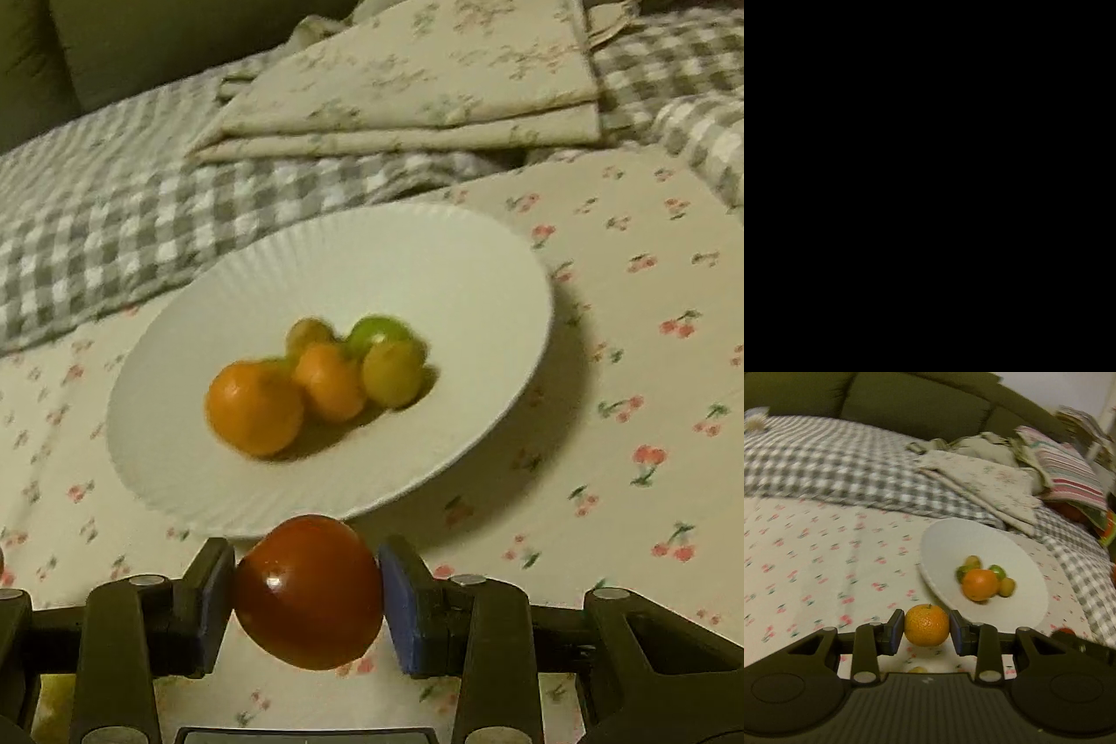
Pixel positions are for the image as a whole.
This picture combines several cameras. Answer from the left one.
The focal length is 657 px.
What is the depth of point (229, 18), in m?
0.77
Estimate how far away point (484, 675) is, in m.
0.07
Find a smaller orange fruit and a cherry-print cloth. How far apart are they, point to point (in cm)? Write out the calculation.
Smaller orange fruit: pixel (328, 379), depth: about 28.3 cm
Cherry-print cloth: pixel (701, 419), depth: about 21.4 cm
Gap in the image plane: about 14.0 cm
Depth gap = 28.3 - 21.4 = 6.9 cm
Distance = sqrt(gap in the image plane^2 + depth gap^2) = sqrt(14.0^2 + 6.9^2) = 15.6 cm
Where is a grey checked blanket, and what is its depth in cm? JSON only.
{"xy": [17, 226], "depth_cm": 52.1}
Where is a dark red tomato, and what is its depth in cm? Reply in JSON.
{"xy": [310, 605], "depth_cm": 12.1}
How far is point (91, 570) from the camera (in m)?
0.29
